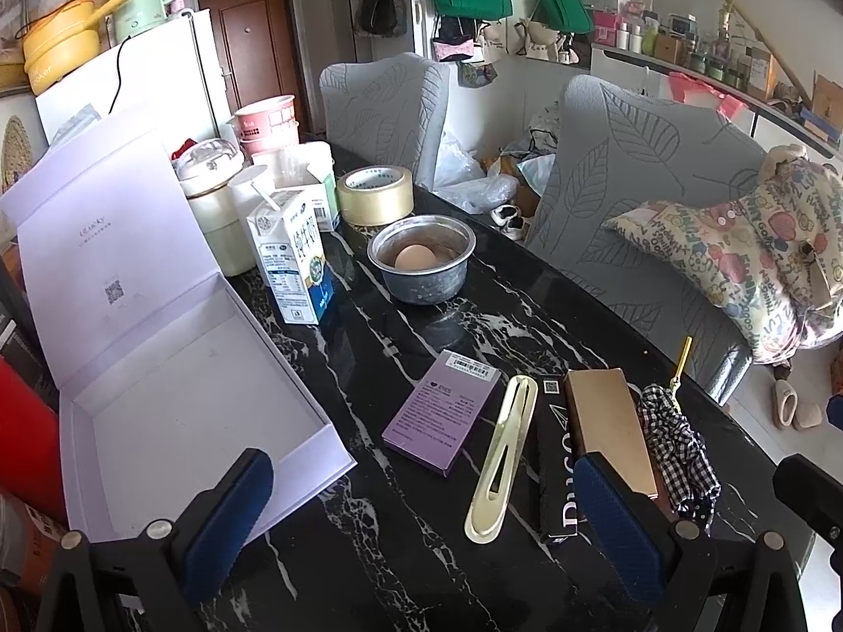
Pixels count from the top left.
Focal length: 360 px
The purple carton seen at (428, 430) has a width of 4.8 centimeters.
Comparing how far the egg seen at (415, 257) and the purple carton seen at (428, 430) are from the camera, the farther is the egg.
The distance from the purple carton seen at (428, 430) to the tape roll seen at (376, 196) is 31.1 centimeters.
